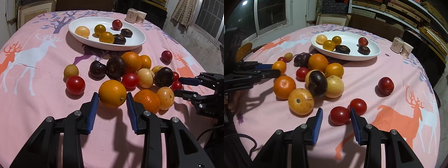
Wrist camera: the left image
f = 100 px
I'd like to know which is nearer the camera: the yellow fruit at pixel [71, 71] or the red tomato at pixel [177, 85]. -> That would be the yellow fruit.
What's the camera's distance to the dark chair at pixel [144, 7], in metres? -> It's about 1.227 m away.
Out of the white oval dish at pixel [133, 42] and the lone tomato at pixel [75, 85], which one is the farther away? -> I'd go with the white oval dish.
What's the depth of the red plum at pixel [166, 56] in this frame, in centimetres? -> Maybe 26.1 cm.
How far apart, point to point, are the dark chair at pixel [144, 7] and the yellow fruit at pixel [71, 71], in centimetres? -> Roughly 159.8 cm in a straight line.
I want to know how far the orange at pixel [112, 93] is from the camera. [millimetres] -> Depth: 110 mm.
